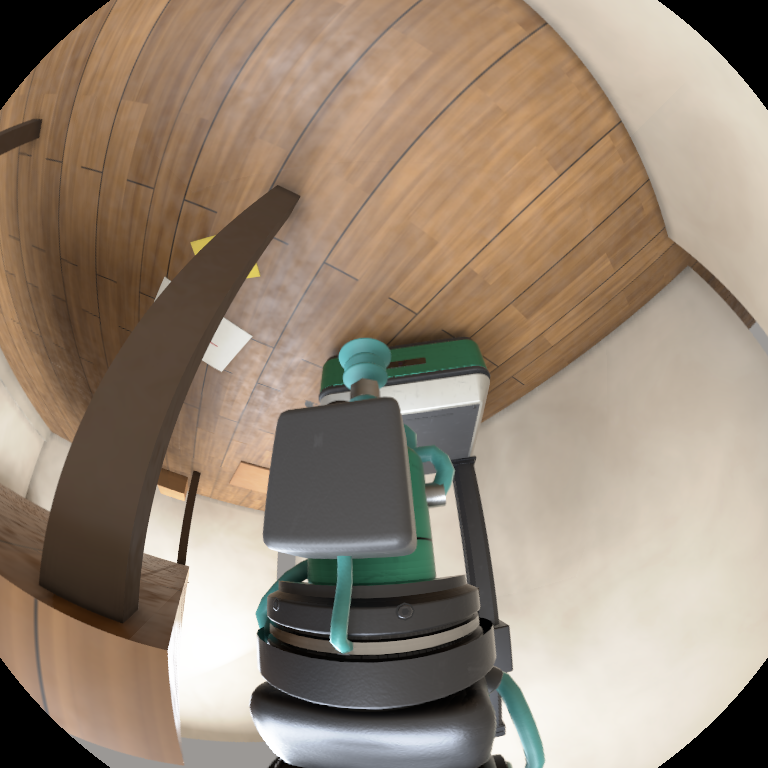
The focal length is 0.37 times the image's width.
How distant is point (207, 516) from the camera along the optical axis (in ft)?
6.956

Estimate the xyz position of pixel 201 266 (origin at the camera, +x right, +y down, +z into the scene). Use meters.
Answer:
(-0.196, -0.126, 0.244)

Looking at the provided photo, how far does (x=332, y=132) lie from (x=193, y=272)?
43.0 centimetres

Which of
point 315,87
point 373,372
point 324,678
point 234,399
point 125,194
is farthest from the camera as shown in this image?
point 234,399

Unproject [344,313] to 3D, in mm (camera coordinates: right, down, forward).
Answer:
(-111, -197, 774)

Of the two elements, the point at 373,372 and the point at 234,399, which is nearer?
the point at 373,372

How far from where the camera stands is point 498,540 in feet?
3.186

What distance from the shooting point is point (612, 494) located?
0.675 metres

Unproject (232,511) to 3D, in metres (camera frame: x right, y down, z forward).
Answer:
(-1.478, 1.244, 2.308)

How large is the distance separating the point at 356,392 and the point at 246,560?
9.506 ft

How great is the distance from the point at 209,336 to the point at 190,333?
2.06 inches

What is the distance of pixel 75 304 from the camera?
0.570 m

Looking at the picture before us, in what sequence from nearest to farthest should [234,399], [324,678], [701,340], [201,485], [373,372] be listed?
[324,678] < [373,372] < [701,340] < [234,399] < [201,485]

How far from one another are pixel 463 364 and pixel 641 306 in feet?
2.659

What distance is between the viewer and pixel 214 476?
176.0 centimetres

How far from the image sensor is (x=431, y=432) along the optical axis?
0.812 meters

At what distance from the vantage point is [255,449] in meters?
1.404

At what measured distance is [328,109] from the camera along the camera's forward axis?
36.1cm

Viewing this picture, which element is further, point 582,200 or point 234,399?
point 234,399

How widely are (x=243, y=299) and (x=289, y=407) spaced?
1.725 ft

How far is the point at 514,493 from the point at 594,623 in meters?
0.629

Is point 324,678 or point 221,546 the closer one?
point 324,678

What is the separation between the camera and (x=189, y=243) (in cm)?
54.4
